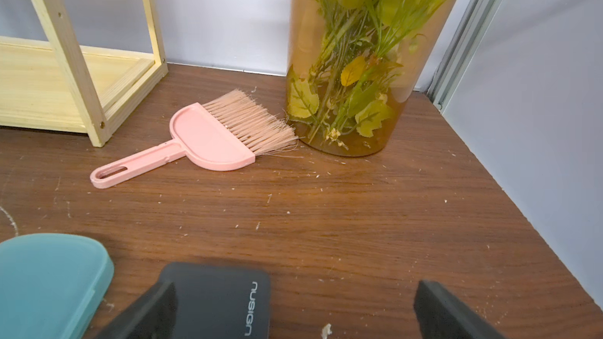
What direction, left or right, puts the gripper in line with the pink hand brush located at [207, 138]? left
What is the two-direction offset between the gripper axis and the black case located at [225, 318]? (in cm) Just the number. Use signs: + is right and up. -3.4, -6.1
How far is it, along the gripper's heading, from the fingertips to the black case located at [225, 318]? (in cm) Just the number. 3.1
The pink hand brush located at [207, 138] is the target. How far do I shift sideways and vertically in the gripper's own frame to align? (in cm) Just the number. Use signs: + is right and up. -9.1, -3.7
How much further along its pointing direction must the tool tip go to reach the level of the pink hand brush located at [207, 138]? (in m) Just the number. 0.215
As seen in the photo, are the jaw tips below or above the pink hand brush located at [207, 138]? below
